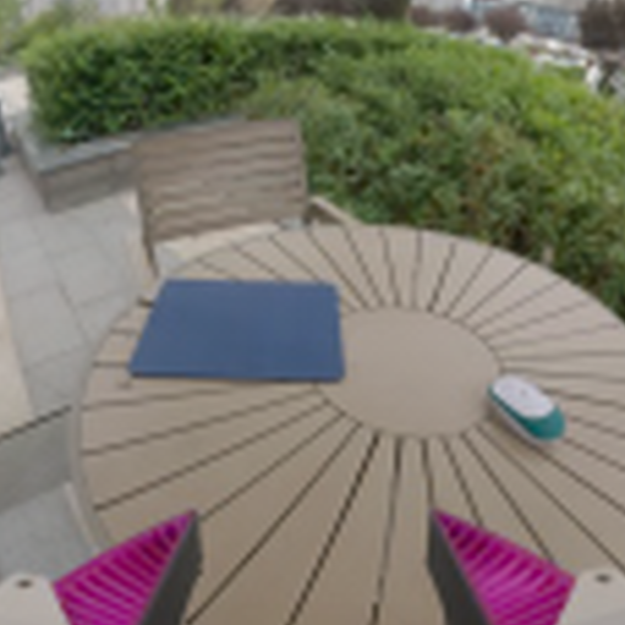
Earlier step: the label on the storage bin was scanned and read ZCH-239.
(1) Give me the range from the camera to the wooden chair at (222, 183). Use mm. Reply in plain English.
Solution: Estimated at 1232 mm.
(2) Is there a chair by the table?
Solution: Yes, there is.
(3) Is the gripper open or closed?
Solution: The gripper is open.
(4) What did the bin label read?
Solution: ZCH-239
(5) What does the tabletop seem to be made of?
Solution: Wood or wood-like slats
